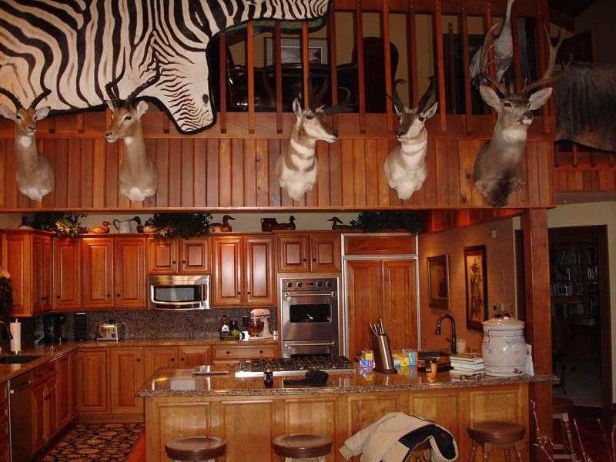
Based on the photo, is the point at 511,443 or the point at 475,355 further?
the point at 475,355

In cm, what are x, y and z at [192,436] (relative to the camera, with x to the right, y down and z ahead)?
(-81, 144, 445)

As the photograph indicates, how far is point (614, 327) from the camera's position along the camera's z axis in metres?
7.29

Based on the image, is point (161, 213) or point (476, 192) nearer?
point (476, 192)

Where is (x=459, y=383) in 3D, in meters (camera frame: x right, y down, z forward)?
(1.07, 1.07, 4.48)

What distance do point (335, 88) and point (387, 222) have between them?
372 centimetres

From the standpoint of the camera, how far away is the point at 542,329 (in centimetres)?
478

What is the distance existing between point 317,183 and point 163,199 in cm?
108

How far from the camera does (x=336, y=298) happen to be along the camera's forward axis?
7.78 meters

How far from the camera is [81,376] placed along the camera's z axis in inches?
288

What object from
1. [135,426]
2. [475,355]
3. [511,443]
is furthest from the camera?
[135,426]

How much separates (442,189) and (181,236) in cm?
387

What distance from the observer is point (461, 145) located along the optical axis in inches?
184

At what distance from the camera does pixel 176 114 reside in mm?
4234

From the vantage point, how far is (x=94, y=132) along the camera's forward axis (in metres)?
4.32

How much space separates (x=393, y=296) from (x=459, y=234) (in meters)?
1.24

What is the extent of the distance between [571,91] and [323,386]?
3.50 metres

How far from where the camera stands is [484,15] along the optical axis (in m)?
4.74

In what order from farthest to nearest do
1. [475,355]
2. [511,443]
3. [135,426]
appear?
[135,426], [475,355], [511,443]

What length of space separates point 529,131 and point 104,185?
3089 mm

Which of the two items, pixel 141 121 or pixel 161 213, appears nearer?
pixel 141 121

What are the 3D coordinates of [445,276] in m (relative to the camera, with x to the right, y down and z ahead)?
(1.62, 0.53, 7.50)

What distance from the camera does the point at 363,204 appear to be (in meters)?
4.53
